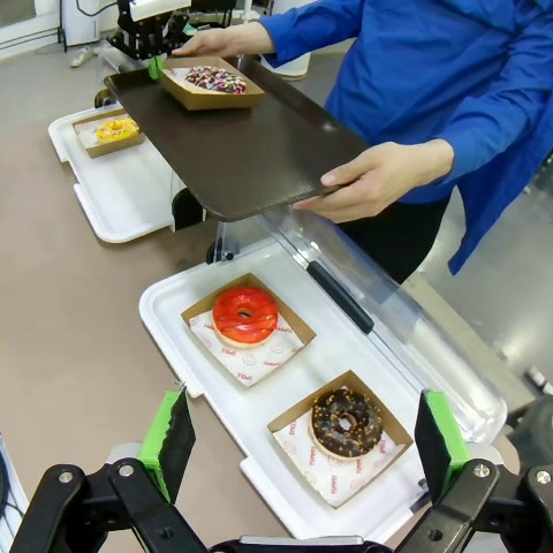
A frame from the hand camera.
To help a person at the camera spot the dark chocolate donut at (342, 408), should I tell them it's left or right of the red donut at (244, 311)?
right
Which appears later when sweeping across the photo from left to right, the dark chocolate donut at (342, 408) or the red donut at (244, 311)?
the dark chocolate donut
